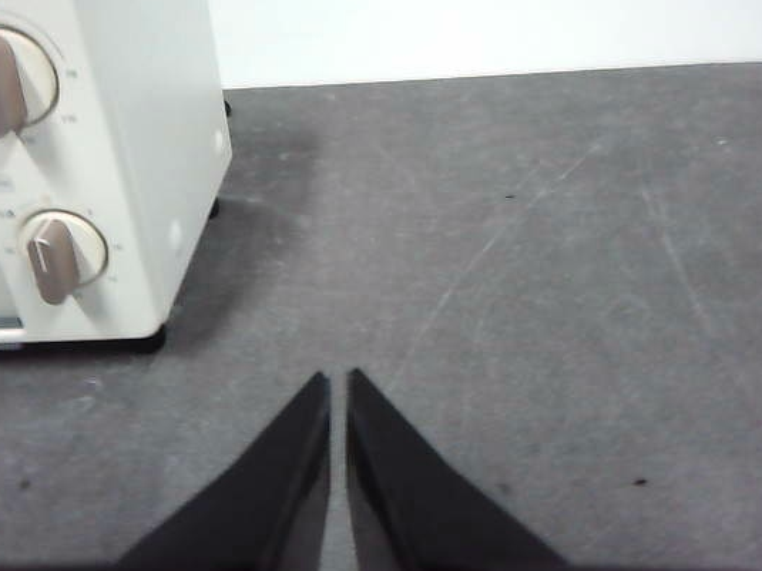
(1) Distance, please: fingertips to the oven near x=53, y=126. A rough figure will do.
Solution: 18 cm.
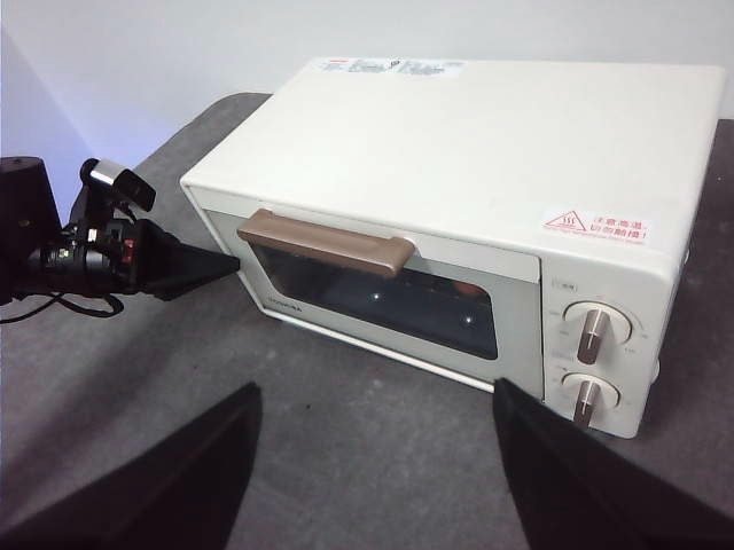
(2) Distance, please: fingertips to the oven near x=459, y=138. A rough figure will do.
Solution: 28 cm.
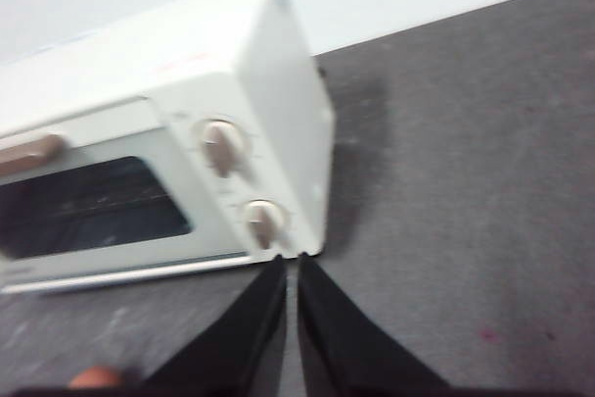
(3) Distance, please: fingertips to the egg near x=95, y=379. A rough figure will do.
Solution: 29 cm.
